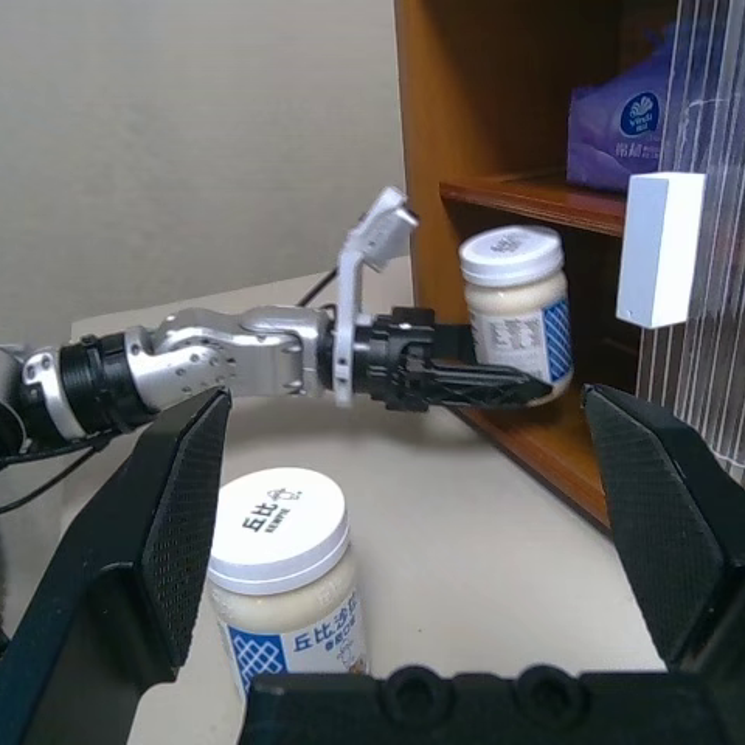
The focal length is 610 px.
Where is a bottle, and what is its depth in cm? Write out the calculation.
Pixel: (512, 264)
Edges: (470, 323), (567, 309)
Apparent span = √((567 - 470)² + (323 - 309)²) = 98 px
True span ≈ 5.4 cm
Distance = focal length · true span / apparent span = 610 · 5.4 / 98 = 33.6 cm
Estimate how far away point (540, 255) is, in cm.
32.7
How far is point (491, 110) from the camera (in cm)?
38.6
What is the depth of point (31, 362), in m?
0.345
